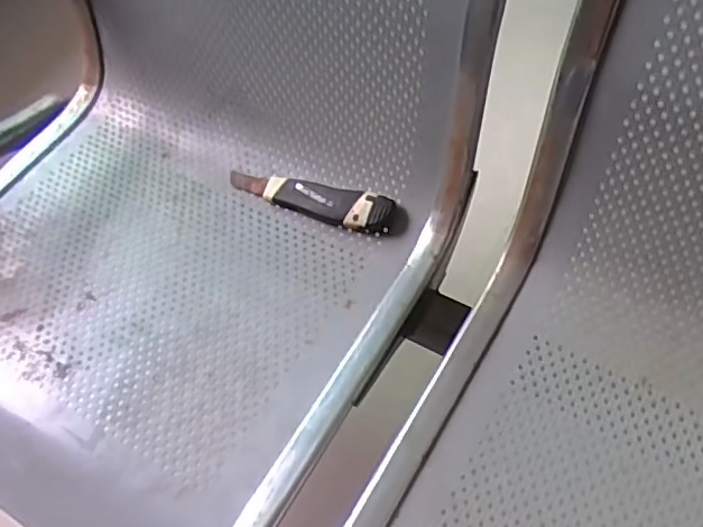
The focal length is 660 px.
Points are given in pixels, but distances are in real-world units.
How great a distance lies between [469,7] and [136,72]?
1.513ft

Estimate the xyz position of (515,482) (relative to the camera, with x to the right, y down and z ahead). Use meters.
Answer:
(0.131, 0.176, 0.524)

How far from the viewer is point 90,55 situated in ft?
2.654

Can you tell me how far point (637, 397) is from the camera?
552mm

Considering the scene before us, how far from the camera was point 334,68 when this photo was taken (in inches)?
24.86

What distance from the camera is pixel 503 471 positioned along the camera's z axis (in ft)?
1.737

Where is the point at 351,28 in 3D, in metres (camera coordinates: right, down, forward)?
(0.000, -0.211, 0.588)

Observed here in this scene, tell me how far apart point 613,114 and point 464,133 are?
0.430 feet

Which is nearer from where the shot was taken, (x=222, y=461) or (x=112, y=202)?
(x=222, y=461)

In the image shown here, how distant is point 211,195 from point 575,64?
409mm

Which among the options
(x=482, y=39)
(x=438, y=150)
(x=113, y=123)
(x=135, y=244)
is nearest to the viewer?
(x=482, y=39)

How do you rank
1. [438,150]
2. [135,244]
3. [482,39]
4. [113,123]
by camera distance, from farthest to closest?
[113,123], [135,244], [438,150], [482,39]

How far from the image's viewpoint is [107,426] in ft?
1.911

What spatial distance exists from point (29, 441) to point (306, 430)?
0.245 meters

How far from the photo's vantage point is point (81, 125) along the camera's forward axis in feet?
2.649

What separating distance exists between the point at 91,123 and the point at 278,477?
1.674ft

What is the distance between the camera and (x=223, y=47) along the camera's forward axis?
2.347 feet

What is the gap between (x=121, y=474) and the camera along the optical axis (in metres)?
0.553

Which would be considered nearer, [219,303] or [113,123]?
[219,303]

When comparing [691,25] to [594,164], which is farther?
[594,164]

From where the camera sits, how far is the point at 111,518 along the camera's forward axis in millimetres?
532

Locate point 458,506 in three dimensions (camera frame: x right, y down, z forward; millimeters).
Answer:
(84, 192, 517)

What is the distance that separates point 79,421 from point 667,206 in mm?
536
